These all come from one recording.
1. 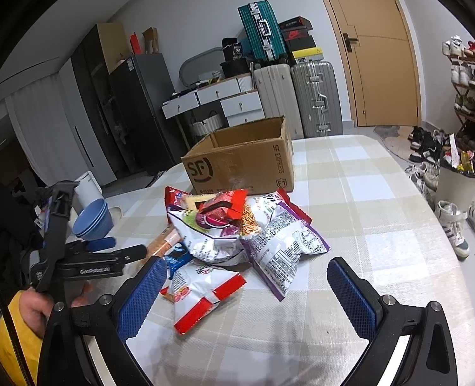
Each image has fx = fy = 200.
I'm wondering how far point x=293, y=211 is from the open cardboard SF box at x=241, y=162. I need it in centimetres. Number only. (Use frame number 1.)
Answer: 13.3
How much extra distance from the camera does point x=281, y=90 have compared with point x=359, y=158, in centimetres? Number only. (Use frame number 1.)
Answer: 114.2
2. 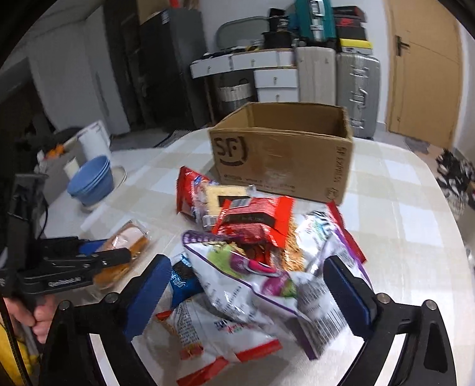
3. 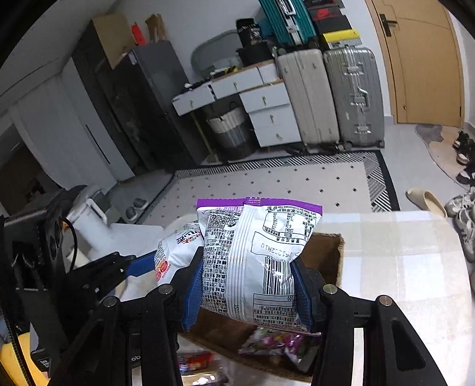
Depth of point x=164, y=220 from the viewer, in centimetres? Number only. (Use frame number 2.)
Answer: 32.4
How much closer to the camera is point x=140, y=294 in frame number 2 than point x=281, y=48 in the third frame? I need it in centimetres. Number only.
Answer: 106.1
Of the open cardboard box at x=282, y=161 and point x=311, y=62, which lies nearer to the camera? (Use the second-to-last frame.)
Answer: open cardboard box at x=282, y=161
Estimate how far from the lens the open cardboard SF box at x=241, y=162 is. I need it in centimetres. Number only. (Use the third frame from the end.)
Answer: 34.3
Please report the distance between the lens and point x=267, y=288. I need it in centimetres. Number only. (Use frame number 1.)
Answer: 20.5
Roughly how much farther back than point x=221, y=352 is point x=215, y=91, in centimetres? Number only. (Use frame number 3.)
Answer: 132.2
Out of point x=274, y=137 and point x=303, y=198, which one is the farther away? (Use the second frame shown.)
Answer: point x=303, y=198
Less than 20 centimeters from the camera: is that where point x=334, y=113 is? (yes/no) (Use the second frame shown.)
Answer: No.
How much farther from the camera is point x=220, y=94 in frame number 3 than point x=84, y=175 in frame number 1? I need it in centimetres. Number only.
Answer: 61.7
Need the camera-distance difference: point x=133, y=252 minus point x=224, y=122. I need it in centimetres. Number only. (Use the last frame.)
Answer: -96.3
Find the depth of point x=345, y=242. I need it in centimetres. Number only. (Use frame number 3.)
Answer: 30.6
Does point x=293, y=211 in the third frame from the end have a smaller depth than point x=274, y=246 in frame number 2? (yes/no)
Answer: No.
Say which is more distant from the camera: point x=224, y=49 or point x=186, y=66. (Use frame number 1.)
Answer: point x=186, y=66
